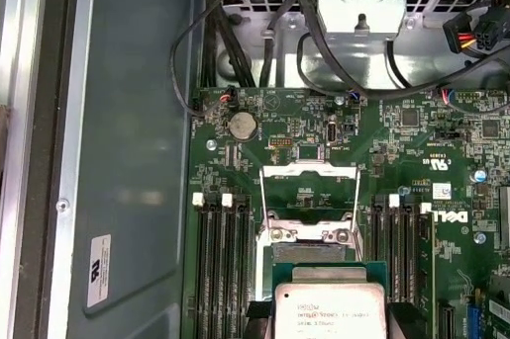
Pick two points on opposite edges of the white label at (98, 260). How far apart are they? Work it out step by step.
True size ≈ 3.0 cm
Edge pixels: (97, 302), (100, 236)
Size in the image = √((100 - 97)² + (302 - 236)²) = 66 px
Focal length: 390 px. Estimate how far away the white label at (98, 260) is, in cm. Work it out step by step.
Depth = focal length × true size / size in the image = 390 × 3.0 / 66 = 17.7 cm
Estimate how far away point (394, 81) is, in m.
0.304
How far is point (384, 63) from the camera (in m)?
0.307
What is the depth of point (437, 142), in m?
0.285
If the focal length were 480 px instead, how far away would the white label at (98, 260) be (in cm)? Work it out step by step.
Depth = focal length × true size / size in the image = 480 × 3.0 / 66 = 21.8 cm
